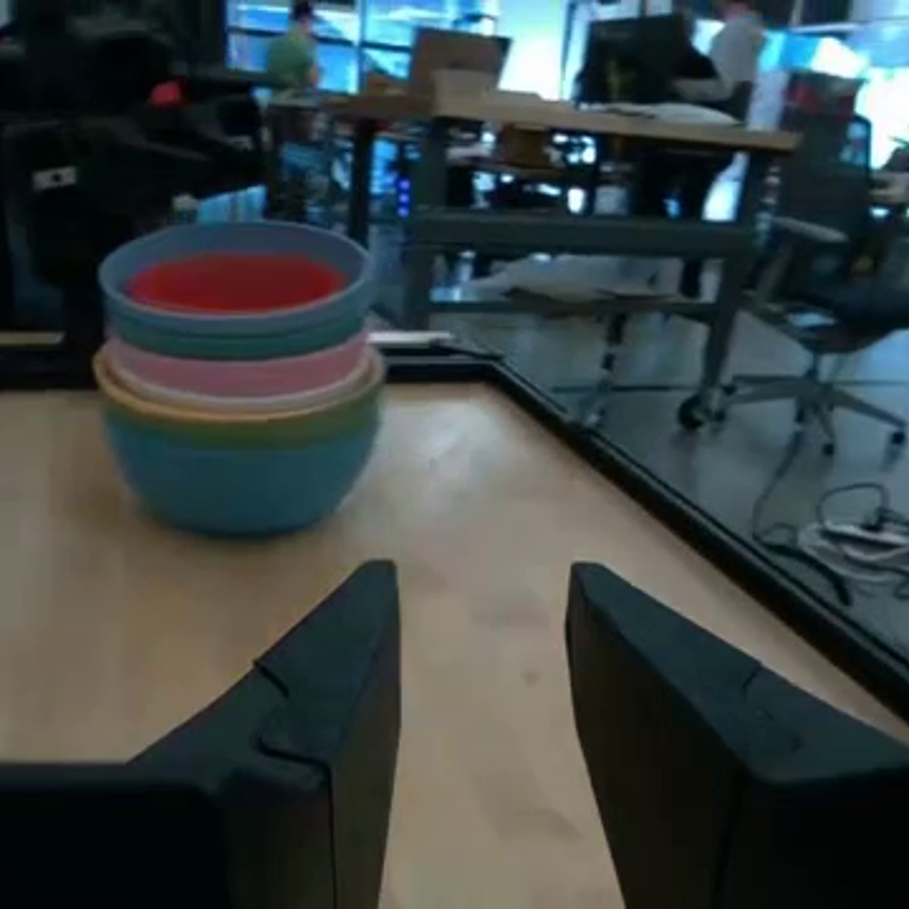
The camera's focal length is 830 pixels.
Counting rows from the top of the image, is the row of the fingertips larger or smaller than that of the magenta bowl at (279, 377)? The row number is larger for the fingertips.
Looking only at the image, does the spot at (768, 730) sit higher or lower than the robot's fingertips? In the image, the spot at (768, 730) appears lower than the robot's fingertips.
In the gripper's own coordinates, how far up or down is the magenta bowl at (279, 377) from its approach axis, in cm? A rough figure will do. Move 6 centimetres down.
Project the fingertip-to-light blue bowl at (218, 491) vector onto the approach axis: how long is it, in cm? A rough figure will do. 33 centimetres in the pointing direction.
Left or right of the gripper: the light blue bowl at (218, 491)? Left for the light blue bowl at (218, 491).
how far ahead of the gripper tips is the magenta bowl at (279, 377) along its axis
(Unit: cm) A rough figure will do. About 33 centimetres.
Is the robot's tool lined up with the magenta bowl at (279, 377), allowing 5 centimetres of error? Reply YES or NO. NO
